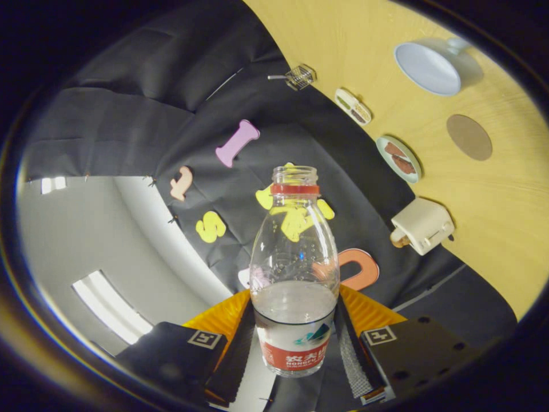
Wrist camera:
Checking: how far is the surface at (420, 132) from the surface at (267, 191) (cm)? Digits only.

76.2

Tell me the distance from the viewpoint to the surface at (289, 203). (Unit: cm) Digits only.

10.2

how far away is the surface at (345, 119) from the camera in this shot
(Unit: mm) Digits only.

684

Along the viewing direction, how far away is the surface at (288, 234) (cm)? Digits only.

9.8

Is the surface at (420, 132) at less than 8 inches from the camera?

no

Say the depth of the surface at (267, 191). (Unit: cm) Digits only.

94.8

